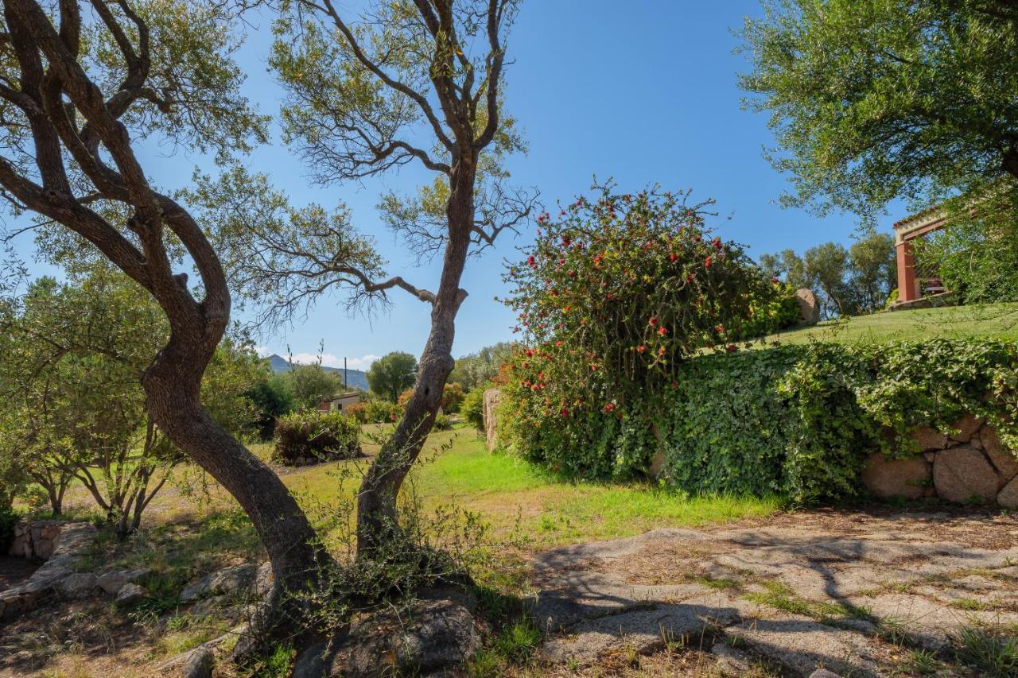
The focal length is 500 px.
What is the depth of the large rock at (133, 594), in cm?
524.2
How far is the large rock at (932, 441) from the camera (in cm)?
531.6
